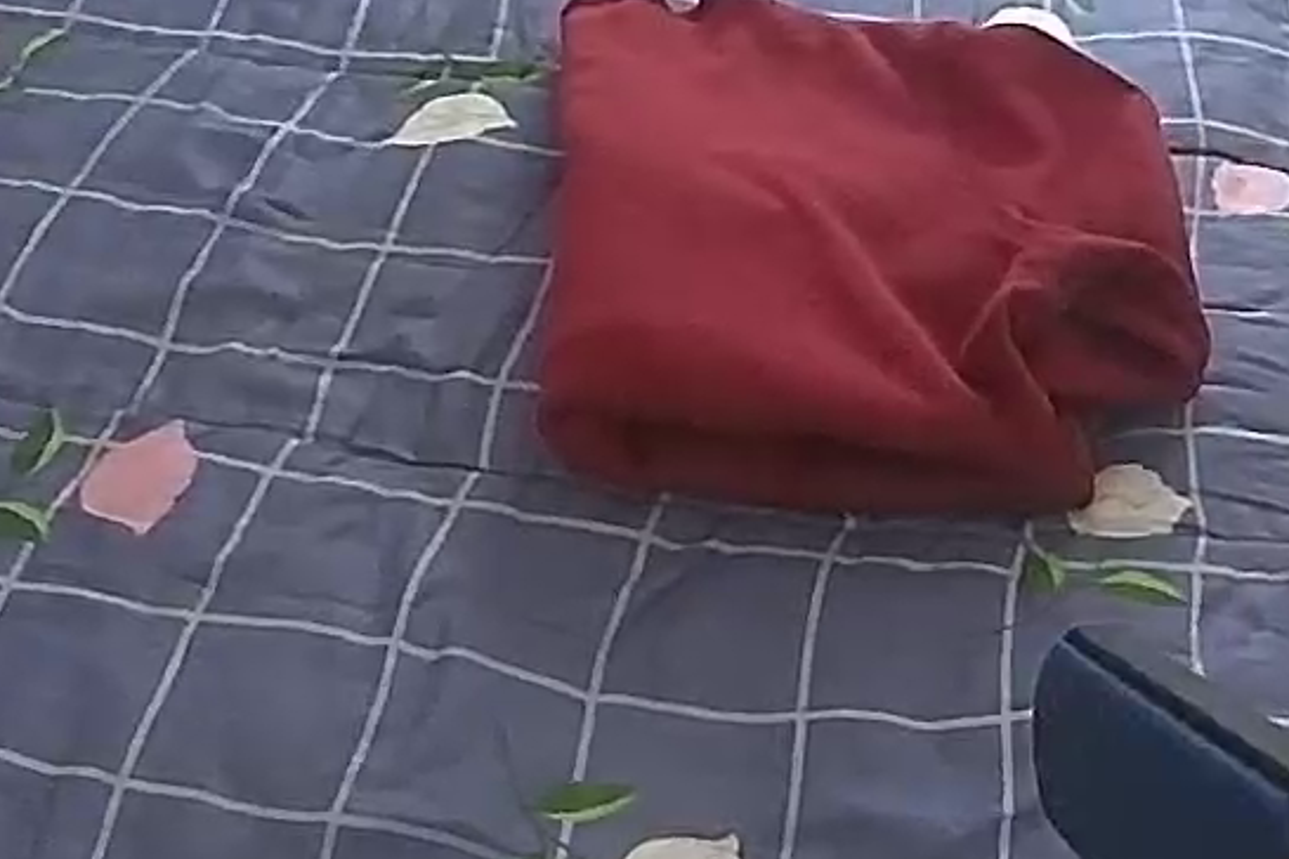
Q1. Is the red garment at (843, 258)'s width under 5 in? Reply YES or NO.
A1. NO

